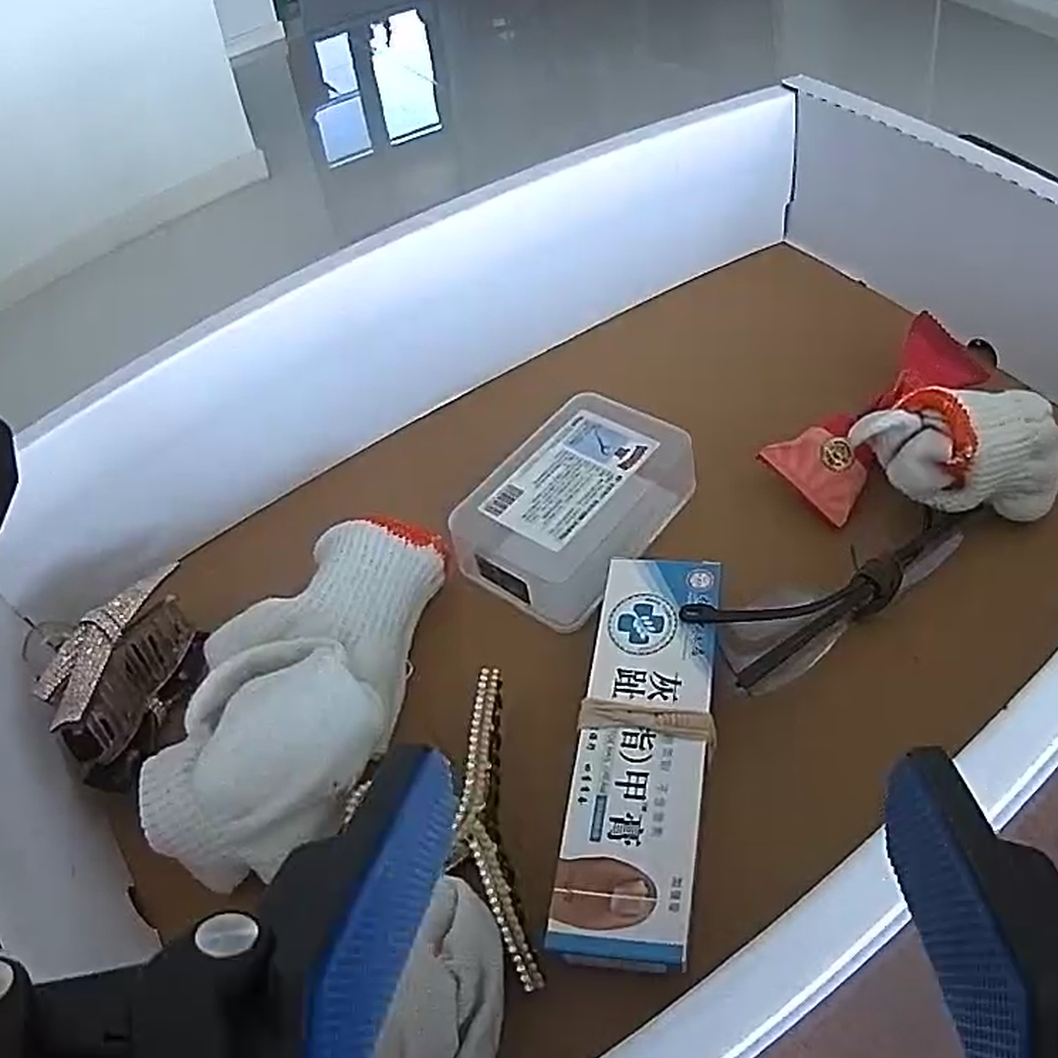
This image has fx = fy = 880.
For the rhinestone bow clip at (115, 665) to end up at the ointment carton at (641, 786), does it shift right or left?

right

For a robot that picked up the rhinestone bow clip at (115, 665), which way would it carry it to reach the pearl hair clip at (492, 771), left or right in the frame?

right

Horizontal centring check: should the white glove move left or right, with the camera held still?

right

